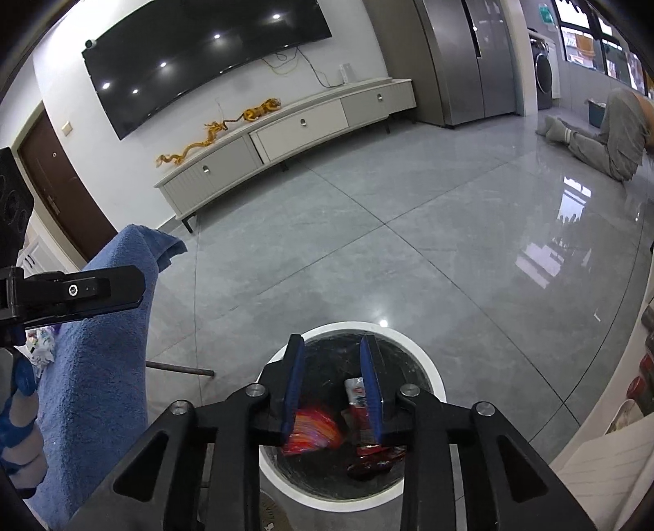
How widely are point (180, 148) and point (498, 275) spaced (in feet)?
6.071

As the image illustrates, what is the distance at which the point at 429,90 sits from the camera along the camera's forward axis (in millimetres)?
1261

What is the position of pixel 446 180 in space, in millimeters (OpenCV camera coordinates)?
(501, -429, 962)

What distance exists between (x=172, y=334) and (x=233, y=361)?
0.377 meters

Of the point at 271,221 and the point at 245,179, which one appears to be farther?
the point at 245,179

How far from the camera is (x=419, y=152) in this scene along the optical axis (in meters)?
1.215

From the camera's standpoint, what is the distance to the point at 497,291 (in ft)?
1.859

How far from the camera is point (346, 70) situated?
4.435ft

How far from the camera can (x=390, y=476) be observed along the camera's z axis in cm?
23.6

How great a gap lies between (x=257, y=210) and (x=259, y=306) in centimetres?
67.3

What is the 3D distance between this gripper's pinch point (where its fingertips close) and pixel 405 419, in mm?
64

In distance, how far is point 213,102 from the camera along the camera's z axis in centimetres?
120.5

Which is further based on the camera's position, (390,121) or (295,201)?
(390,121)

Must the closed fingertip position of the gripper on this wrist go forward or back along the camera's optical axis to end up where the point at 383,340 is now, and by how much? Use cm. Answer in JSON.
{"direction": "forward", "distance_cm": 19.0}

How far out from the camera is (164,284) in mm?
1118

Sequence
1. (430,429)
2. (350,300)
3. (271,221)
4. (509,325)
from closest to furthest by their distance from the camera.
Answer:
(430,429), (509,325), (350,300), (271,221)

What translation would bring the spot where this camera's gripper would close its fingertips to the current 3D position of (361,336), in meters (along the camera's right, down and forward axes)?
(0.039, 0.042, 0.206)

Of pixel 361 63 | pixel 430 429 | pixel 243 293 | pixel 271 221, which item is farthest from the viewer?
pixel 361 63

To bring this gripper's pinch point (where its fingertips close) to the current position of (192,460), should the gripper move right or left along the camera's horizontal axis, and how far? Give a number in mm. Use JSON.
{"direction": "left", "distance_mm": 42}

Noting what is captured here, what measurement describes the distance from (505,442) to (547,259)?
797 mm

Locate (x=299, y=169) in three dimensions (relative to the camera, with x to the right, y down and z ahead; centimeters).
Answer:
(-20.4, -68.8, 148.4)

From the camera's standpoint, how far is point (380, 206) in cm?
95.7

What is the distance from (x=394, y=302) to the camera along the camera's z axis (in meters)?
0.653

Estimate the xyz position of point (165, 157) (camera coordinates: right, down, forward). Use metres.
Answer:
(-1.032, -0.755, 1.187)

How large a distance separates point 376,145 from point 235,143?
2.843 ft

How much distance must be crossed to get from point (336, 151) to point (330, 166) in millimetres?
250

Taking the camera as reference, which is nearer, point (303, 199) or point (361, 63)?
point (303, 199)
